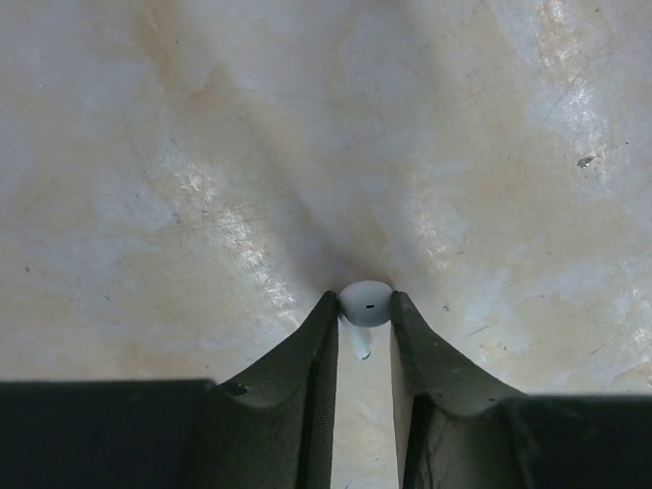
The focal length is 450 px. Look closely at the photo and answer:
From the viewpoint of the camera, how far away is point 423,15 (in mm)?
113

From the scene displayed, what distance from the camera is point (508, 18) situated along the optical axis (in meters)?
0.11

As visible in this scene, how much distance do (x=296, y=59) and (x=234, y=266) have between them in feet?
0.22

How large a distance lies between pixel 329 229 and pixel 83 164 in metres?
0.07

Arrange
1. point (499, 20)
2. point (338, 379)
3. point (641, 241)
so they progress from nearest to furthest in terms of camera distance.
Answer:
point (499, 20), point (641, 241), point (338, 379)

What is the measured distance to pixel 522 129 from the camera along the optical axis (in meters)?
0.12

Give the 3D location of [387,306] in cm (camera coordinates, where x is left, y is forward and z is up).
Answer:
(-2.1, 15.0, -2.1)

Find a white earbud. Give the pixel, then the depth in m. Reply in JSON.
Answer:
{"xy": [365, 300], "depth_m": 0.148}

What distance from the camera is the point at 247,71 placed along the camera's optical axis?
0.398 ft

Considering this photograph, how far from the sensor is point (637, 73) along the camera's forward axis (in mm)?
117

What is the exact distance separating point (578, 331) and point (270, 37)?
0.466 feet

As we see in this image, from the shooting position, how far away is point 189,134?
0.13 metres

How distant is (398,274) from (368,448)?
3.30 inches

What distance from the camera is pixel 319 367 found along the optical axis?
99mm

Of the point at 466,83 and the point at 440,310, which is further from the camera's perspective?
the point at 440,310

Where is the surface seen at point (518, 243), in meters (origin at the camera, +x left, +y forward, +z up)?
(-0.063, 0.142, 0.000)

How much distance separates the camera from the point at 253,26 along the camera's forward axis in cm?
11.6

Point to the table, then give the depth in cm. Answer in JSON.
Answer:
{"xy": [596, 204], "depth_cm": 13.5}

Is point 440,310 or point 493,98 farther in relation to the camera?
point 440,310
